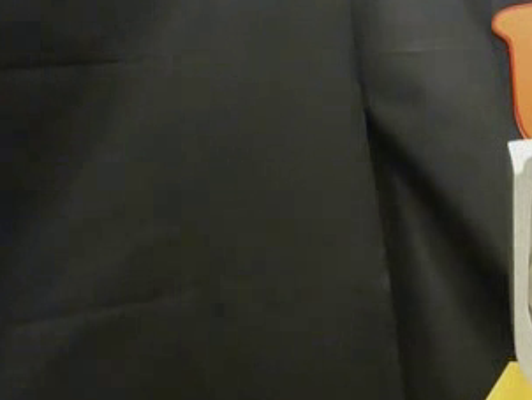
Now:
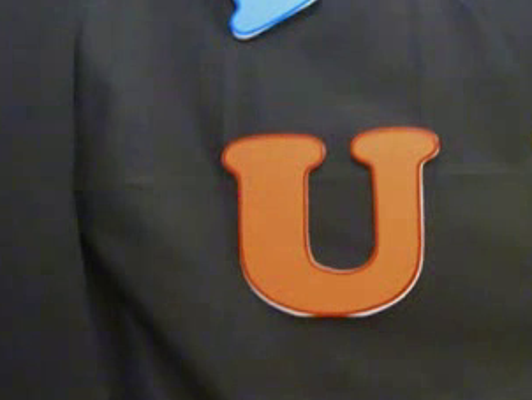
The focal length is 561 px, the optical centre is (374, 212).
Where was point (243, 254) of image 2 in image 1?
[518, 109]
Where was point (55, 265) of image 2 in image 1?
[337, 127]
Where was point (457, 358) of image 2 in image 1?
out of view
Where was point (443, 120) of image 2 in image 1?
out of view
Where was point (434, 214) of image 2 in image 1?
out of view
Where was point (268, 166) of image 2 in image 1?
out of view
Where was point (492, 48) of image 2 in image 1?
out of view
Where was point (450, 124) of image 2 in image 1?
out of view
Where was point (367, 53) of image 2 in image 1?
out of view
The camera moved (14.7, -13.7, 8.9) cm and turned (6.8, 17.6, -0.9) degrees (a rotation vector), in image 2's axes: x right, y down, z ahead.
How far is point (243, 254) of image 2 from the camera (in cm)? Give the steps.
Match in image 1: (518, 109)
Lens distortion: too large to triangulate
Depth by eye ≈ 77.7 cm
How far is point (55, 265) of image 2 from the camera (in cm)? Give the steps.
Match in image 1: (337, 127)
Lens distortion: too large to triangulate
Depth by eye ≈ 71.4 cm
